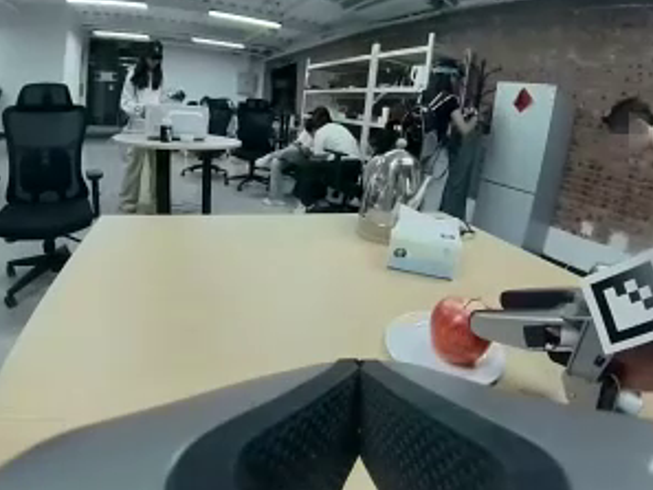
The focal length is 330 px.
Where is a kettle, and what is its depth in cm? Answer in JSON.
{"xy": [394, 179], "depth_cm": 74.6}
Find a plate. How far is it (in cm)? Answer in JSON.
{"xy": [407, 337], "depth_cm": 39.8}
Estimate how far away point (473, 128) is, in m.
2.756
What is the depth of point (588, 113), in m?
2.391
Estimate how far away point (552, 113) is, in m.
2.188
